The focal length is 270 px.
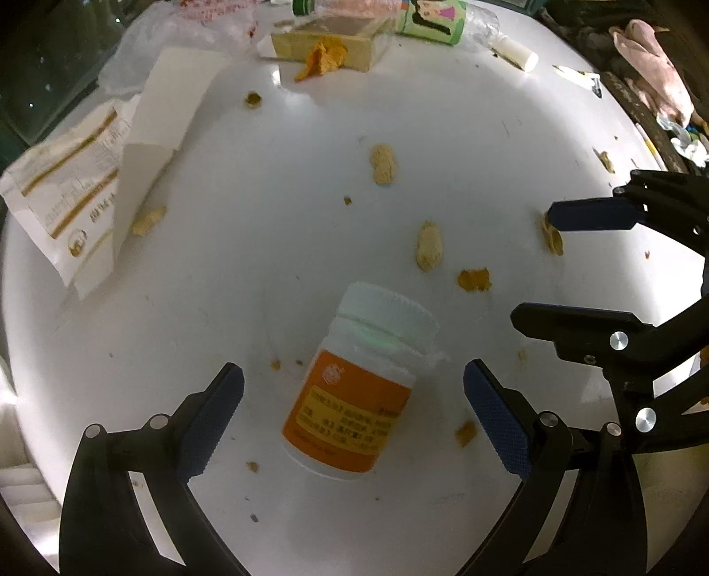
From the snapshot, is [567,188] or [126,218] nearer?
[126,218]

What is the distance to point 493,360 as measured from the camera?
12.5 centimetres

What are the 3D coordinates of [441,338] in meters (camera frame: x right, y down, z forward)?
(0.044, 0.025, 0.128)

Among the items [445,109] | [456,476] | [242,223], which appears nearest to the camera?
[456,476]

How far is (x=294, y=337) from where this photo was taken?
5.02 inches

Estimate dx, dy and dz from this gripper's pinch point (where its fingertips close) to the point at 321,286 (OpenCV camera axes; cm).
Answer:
(-1.5, -3.5, 0.3)

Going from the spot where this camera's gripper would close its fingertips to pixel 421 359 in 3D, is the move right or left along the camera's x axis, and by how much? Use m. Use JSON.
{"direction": "right", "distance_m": 0.026}

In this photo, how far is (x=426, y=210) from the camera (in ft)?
0.474

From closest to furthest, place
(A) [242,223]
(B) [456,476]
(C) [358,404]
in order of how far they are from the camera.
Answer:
(C) [358,404] → (B) [456,476] → (A) [242,223]

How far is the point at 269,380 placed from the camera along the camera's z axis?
0.401 feet

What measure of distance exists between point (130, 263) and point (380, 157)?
17.5 cm

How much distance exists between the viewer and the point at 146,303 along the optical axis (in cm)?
12.9

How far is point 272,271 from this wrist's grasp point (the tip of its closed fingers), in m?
0.059

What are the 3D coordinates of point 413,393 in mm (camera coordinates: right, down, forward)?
(29, 50, 122)

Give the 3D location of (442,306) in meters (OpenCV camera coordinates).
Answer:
(0.045, 0.009, 0.132)

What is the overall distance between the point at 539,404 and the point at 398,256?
11.9cm

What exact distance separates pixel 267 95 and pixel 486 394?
238 mm

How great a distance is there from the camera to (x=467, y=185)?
150 mm

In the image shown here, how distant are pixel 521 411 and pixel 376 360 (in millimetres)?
52

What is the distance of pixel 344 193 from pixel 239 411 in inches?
5.06

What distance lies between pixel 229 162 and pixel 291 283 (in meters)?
0.096

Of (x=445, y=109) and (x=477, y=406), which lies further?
(x=445, y=109)

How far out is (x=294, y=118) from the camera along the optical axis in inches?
6.36

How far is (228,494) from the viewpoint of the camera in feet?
0.345

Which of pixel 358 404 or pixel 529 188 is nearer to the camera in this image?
pixel 358 404

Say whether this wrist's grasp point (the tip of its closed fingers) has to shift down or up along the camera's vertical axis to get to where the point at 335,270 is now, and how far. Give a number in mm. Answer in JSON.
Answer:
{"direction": "up", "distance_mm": 43}

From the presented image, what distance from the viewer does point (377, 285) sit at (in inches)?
5.27
